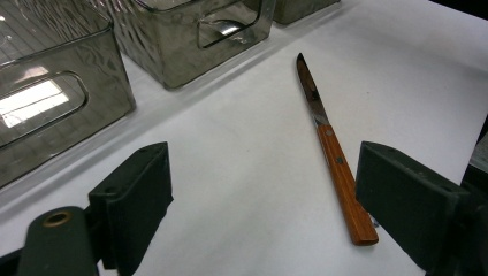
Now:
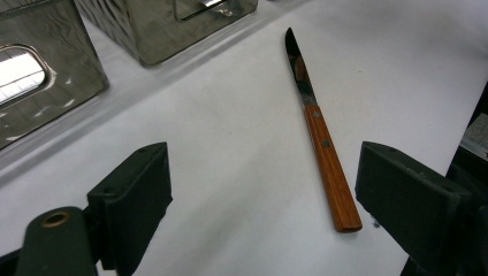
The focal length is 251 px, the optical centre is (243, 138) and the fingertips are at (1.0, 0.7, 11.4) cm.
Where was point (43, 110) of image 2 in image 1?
[78, 130]
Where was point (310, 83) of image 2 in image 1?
[321, 103]
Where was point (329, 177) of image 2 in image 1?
[344, 192]
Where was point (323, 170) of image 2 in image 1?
[338, 185]
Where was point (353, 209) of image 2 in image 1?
[369, 222]
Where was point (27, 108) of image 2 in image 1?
[64, 128]
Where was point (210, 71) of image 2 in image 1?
[227, 93]
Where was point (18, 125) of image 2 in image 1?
[56, 143]
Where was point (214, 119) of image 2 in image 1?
[233, 137]
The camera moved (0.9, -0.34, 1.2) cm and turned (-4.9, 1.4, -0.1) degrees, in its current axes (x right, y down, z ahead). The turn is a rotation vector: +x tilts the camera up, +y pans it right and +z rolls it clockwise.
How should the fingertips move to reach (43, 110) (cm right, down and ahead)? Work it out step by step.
Match in image 1: (78, 130)
Lens distortion: small
Without the rotation = (78, 130) rotated by (4.9, -1.4, 0.1) degrees = (68, 108)
Disparity in x = 68 − 43 = 25 px
Pixels from centre = 68 − 243 = -175 px
Depth = (focal length × move right − pixels from centre × move ahead) ÷ disparity = (251 × 0.9 − (-175) × 1.2) ÷ 25 = (225.9 − (-210)) ÷ 25 = 435.9 ÷ 25 = 17.4 cm
Right of the camera ≈ -14.1 cm
Down from the camera ≈ -1.9 cm
Offset = (right, down, depth) − fingertips = (-14.1, -1.9, 17.4) − (1.0, 0.7, 11.4) = (-15.1, -2.6, 6.0) cm
Would the fingertips close on that exact spot? no
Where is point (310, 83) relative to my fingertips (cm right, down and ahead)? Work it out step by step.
Match in image 1: (321, 103)
Lens distortion: small
Without the rotation = (321, 103) rotated by (4.9, -1.4, 0.1) degrees = (316, 81)
Disparity in x = 316 − 310 = 6 px, too small to triangulate
Depth ≈ 22.3 cm
Right of the camera = (x − centre x) × depth ÷ focal length = (310 − 243) × 22.3 ÷ 251 = 6.0 cm
Down from the camera = (y − centre y) × depth ÷ focal length = (83 − 138) × 22.3 ÷ 251 = -4.9 cm
Offset = (right, down, depth) − fingertips = (6.0, -4.9, 22.3) − (1.0, 0.7, 11.4) = (5.0, -5.6, 10.9) cm
Would the fingertips close on that exact spot? no
